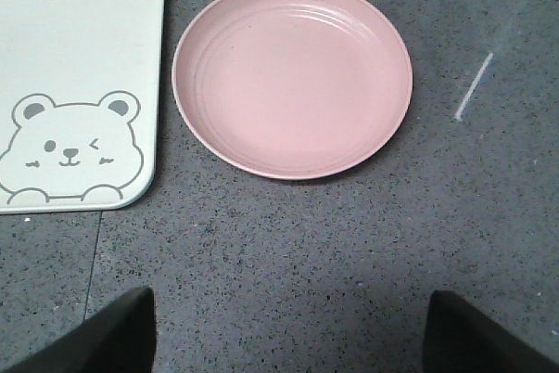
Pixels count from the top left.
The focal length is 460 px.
Projected onto the approach axis, the distance from the fingertips to the pink plate located at (293, 88) comes to 31cm.
